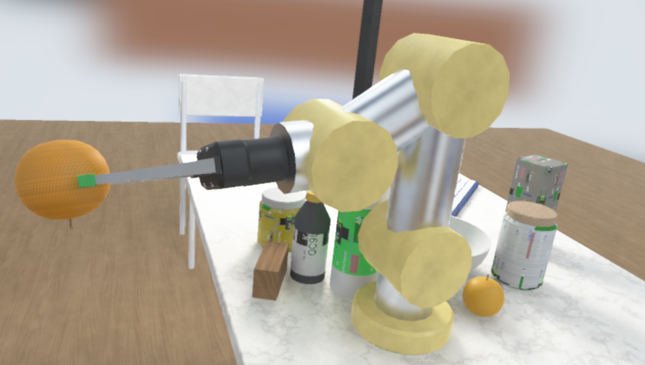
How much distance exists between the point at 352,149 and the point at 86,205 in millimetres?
276

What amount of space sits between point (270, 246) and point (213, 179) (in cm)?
31.8

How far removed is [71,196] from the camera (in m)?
0.48

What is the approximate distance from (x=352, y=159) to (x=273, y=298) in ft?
0.99

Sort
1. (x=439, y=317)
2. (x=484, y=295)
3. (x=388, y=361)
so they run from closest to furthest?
(x=388, y=361), (x=439, y=317), (x=484, y=295)

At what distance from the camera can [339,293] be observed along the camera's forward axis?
81.9 centimetres

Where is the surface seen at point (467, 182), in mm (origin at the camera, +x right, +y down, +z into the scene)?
(381, 1, 1375)

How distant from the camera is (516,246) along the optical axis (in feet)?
2.85

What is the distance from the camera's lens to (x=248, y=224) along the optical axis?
1.04 meters

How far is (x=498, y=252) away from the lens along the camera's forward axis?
2.962 ft

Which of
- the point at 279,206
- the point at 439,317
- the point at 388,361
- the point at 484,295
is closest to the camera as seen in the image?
the point at 388,361

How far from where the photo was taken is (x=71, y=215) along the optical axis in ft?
1.63

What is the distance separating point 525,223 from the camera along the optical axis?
33.71 inches

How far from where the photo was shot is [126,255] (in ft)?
8.34

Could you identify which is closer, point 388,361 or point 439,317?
point 388,361

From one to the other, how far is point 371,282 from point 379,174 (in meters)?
0.25

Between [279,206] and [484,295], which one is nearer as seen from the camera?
[484,295]

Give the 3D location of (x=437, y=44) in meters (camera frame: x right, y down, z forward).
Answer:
(0.132, -0.159, 0.605)

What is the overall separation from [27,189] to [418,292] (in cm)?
45.6

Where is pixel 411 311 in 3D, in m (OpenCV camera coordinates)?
(0.120, 0.173, 0.703)

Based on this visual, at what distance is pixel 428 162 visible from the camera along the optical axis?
63.6cm

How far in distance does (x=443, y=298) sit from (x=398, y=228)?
0.11 metres
